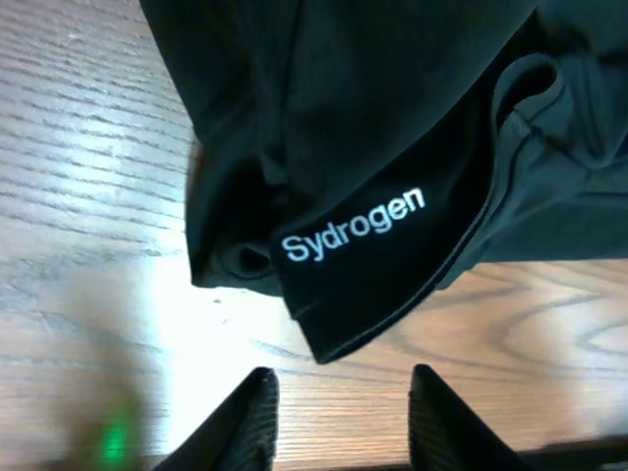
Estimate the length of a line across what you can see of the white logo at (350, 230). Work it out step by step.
True size ≈ 4.9 cm
Opposite edges: (288, 254), (424, 203)
Size in the image = sqrt((424 - 288)^2 + (254 - 203)^2) = 145 px
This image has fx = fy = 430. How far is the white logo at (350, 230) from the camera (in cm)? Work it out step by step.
Depth = focal length * true size / size in the image = 430 * 4.9 / 145 = 14.5 cm
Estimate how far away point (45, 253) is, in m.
0.185
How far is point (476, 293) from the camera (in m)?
0.280
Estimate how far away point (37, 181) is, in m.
0.169
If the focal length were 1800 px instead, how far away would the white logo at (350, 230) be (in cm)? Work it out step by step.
Depth = focal length * true size / size in the image = 1800 * 4.9 / 145 = 60.8 cm
